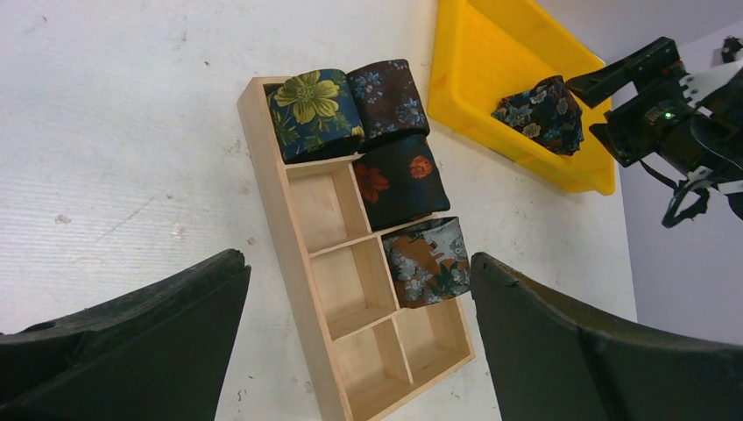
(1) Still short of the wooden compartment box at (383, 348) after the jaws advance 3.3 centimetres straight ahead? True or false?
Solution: true
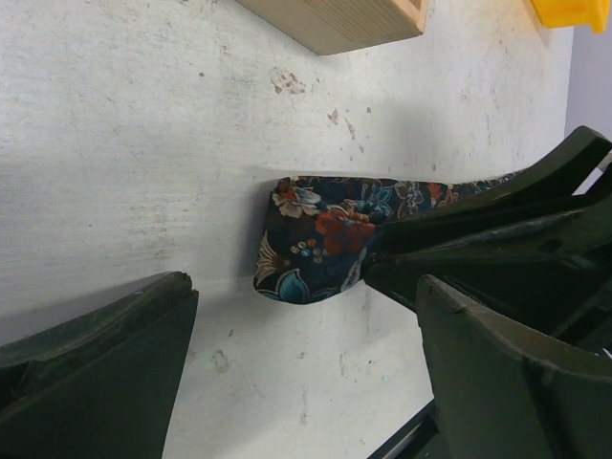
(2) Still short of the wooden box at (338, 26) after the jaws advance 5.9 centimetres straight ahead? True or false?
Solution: true
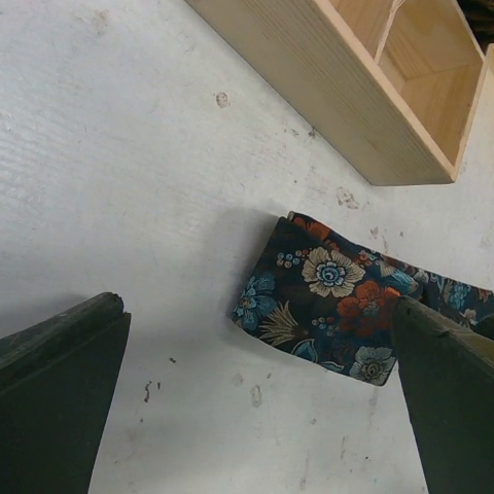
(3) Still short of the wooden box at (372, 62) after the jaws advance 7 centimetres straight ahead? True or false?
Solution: true
